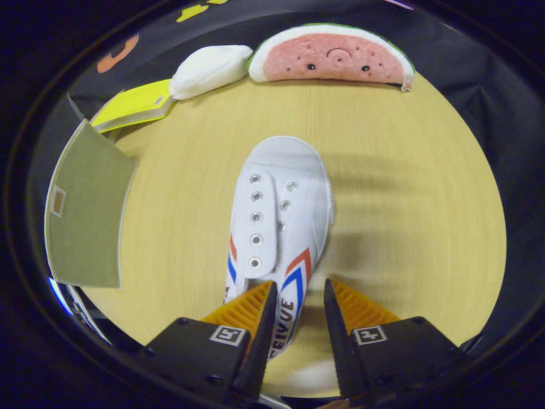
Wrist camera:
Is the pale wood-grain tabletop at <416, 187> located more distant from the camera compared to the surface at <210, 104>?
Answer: no
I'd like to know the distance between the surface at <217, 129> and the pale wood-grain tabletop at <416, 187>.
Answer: 0.286 meters
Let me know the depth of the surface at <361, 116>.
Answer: 0.209 meters
